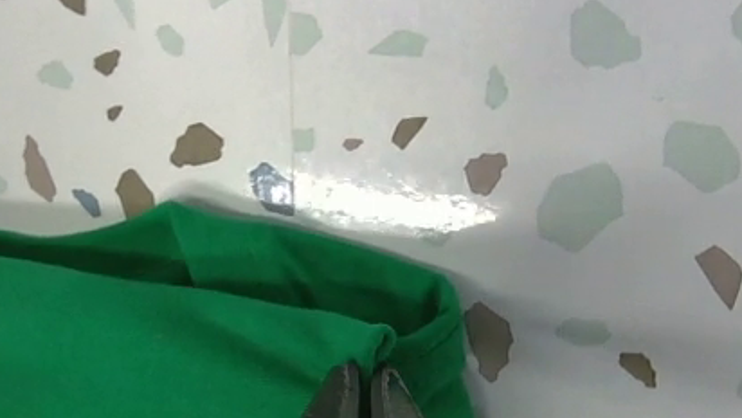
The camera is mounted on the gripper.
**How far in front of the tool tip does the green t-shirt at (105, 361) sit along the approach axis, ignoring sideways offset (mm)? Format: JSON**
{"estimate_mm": 39}

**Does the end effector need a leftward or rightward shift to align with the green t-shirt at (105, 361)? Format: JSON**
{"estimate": "left"}

